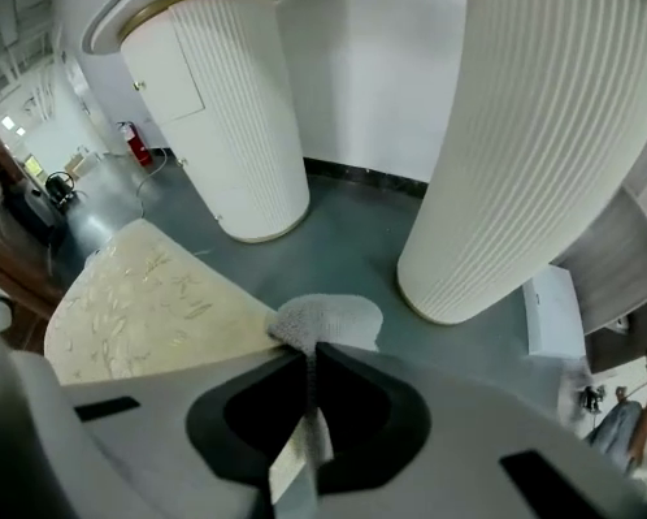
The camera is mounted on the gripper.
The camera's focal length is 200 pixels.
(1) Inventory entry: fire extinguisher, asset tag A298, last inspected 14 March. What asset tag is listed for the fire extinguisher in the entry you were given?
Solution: Asset tag A298
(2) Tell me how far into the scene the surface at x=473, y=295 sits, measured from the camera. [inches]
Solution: 13.8 inches
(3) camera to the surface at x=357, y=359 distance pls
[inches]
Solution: 3.6 inches
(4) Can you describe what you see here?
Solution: My gripper is at a grey textured piece of material beside a cream surface with a leafy pattern, with two white ribbed, column-like units standing on a dark greenish floor and a red fire extinguisher by the wall.
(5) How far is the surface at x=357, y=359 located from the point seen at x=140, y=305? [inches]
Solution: 6.7 inches
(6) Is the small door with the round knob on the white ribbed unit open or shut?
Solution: The small door is shut.
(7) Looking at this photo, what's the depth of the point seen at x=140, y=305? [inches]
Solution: 4.9 inches
